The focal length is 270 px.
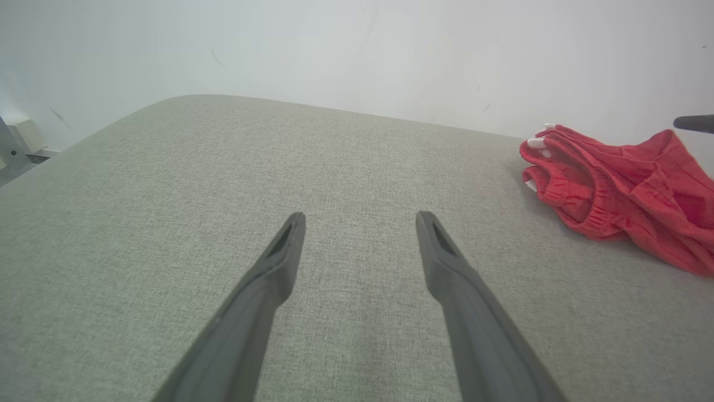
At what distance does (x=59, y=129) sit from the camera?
0.688 m

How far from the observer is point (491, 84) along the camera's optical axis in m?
0.564

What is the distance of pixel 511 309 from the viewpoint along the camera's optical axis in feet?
0.610

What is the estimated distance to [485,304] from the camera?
0.068 m

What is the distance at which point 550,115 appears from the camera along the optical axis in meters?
0.592

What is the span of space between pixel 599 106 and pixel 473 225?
59.3cm

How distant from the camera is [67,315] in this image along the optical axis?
0.152 metres

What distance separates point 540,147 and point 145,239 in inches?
14.81

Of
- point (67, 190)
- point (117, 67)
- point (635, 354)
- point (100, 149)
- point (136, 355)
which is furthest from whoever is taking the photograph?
point (117, 67)

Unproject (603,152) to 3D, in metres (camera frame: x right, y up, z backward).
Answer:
(0.222, 0.054, -0.238)

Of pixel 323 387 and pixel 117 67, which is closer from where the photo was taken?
pixel 323 387

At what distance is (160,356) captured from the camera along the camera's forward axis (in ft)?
0.474

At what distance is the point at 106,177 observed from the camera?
0.244 metres

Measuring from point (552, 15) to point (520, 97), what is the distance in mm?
151

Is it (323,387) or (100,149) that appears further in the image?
(100,149)

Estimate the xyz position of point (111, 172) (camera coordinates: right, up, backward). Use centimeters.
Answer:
(-23.8, 3.8, -24.9)

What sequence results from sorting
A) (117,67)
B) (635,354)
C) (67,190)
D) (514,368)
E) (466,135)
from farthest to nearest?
(117,67) → (466,135) → (67,190) → (635,354) → (514,368)

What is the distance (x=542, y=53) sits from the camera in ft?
1.716

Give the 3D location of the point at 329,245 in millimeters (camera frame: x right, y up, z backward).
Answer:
(-22, -25, -205)

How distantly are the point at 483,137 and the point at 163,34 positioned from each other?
2.186ft

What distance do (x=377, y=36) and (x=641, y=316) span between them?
1.868ft

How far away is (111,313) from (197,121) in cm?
26.8

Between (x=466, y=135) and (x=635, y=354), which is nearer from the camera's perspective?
(x=635, y=354)
